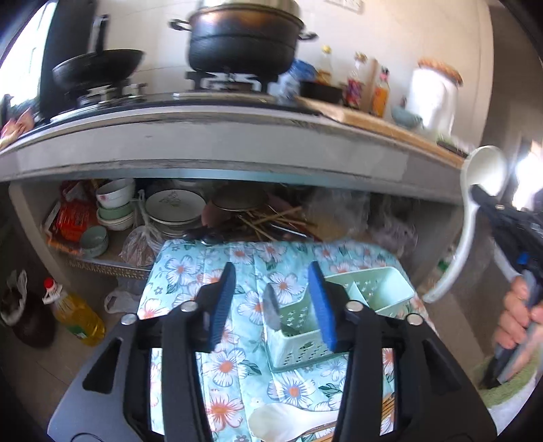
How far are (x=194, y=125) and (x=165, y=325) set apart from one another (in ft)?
0.77

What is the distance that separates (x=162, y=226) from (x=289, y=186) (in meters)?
0.47

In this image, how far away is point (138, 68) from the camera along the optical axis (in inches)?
21.12

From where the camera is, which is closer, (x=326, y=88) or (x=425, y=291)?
(x=326, y=88)

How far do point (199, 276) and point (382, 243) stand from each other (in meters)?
0.59

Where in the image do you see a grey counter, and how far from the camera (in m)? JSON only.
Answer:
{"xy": [237, 139], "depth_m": 0.250}

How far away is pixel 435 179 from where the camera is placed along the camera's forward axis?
323mm

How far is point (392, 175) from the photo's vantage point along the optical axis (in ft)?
1.01

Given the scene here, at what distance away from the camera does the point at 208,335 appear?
6.5cm

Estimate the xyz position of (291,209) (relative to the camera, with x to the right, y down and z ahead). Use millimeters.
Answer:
(54, -19, 603)

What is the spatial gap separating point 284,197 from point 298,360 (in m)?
0.54

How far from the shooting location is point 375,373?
4.3cm

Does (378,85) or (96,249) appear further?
(378,85)

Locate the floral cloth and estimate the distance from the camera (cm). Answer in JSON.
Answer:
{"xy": [190, 272], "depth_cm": 36.0}

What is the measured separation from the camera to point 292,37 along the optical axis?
330 millimetres

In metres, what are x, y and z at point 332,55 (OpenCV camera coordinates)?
(0.230, -0.625, 0.610)

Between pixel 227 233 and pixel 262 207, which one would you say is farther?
pixel 262 207

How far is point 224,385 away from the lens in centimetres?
20.9

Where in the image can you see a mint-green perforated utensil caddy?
(369, 299)

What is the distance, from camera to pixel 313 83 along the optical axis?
1.691ft

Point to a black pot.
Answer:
[241,37]

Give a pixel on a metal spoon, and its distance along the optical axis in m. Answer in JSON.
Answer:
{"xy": [271, 311], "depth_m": 0.186}

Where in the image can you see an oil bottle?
(76, 314)
